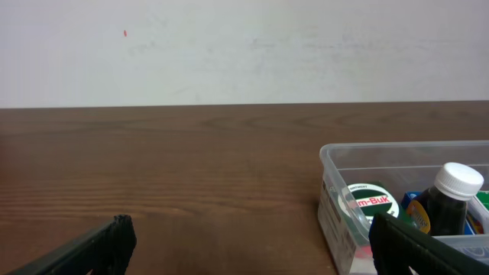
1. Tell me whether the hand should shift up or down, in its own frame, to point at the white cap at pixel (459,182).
down
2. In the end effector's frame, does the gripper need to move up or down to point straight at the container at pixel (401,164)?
down
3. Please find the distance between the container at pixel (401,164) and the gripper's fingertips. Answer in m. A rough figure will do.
0.28
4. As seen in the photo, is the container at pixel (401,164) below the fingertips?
no
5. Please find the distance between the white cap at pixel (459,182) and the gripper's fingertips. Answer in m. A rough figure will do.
0.21
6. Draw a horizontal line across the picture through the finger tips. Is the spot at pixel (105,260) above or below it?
below
